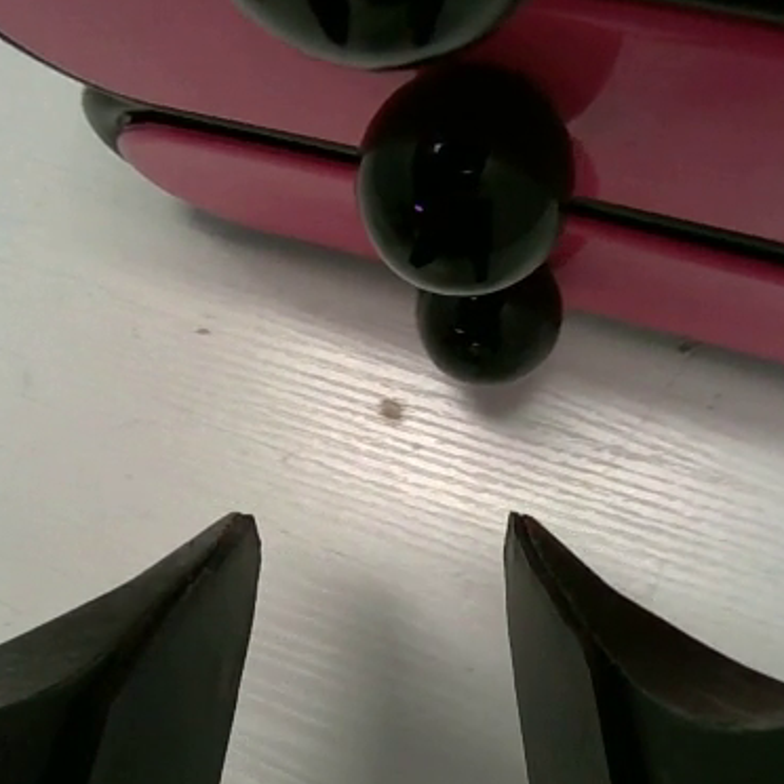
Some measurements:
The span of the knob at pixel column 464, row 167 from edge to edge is 2.9 centimetres.
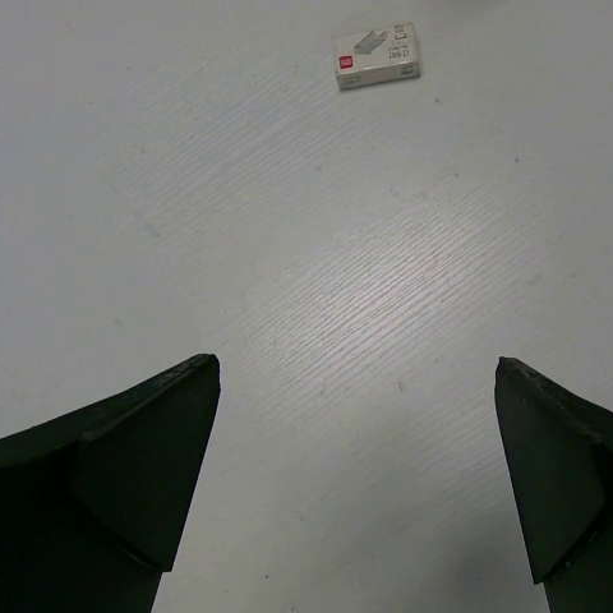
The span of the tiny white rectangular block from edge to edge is 3.3 centimetres.
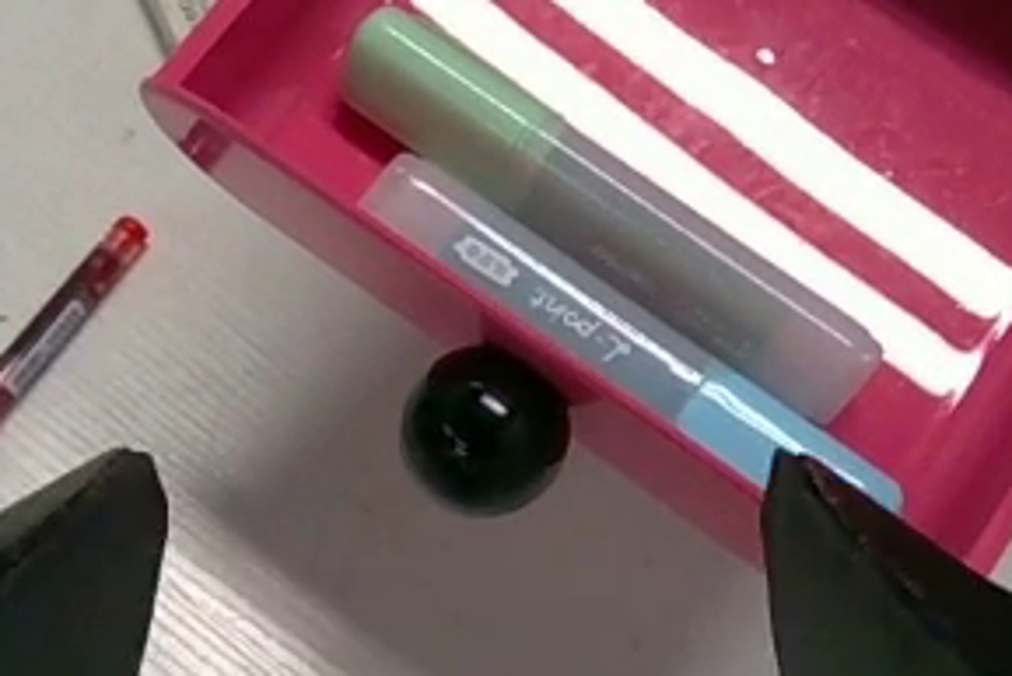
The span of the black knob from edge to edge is 2.8 centimetres.
